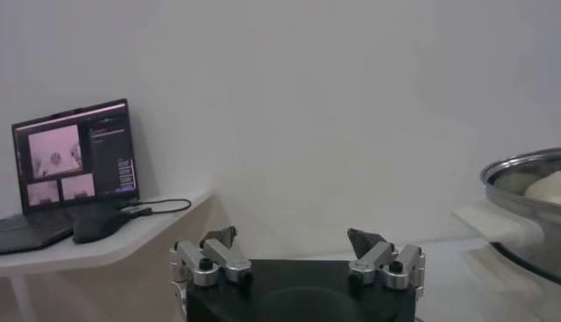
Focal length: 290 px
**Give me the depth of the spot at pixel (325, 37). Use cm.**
63 centimeters

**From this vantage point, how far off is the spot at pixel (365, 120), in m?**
0.63 meters

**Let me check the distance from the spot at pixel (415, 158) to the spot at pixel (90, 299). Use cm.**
98 centimeters

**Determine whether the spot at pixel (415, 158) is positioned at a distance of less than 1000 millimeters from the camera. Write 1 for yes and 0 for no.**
1

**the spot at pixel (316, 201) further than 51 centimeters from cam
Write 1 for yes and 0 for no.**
1

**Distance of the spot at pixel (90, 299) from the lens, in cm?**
85 centimeters

